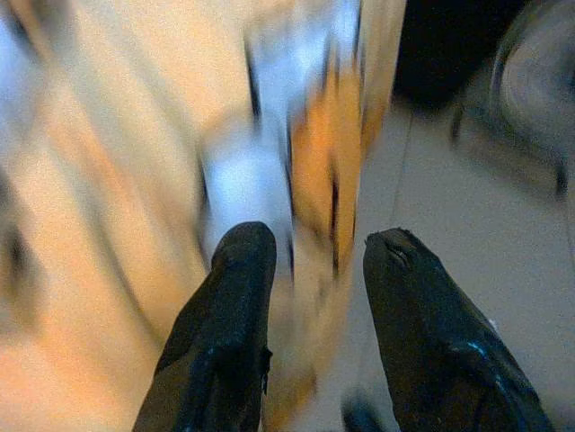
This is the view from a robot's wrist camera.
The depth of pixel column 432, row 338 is 0.062 m.
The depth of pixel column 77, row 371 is 0.124 m.
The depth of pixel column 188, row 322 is 0.067 m.
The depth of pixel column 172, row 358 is 0.062 m.
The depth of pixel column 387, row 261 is 0.082 m.
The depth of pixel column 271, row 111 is 0.199 m.
